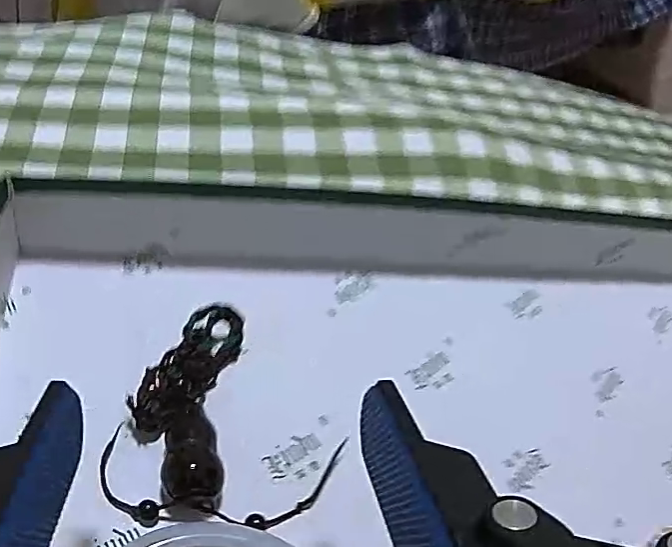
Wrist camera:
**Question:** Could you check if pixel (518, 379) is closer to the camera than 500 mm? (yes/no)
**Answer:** Yes

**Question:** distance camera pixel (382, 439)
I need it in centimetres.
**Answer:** 11.0 cm

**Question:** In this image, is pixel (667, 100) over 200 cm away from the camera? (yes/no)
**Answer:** No

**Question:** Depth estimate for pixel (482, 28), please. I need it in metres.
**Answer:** 0.677 m

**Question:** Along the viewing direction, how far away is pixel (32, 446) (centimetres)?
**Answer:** 8.8 cm

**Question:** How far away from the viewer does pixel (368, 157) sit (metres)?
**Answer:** 0.282 m

